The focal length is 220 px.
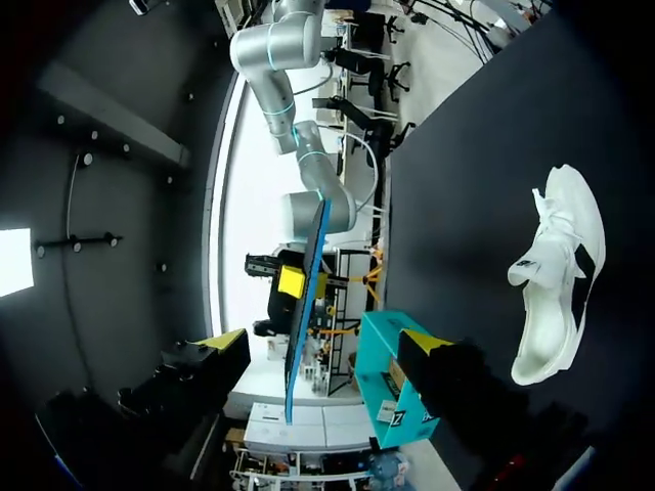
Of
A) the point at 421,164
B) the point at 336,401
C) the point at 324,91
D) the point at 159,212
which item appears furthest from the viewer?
the point at 324,91

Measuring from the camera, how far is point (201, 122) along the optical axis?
259.3 cm

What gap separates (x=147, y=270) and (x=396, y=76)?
14.918ft

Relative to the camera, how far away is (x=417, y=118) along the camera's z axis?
1991 mm

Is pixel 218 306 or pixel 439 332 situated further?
pixel 218 306

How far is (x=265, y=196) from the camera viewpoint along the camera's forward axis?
316.7cm

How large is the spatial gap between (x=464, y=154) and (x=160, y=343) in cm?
373.3

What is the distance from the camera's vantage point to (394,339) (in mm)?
529

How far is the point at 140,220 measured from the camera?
6.492 ft

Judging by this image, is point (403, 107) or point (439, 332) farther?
point (403, 107)

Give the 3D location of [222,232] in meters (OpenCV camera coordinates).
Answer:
(-1.649, -0.292, 3.186)

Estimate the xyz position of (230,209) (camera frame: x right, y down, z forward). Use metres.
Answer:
(-1.508, -0.665, 3.171)

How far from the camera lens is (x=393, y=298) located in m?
0.861

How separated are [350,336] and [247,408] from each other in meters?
2.211

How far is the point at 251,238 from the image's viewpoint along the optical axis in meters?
3.211

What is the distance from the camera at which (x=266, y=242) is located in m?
3.218

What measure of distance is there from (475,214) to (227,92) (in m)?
3.865
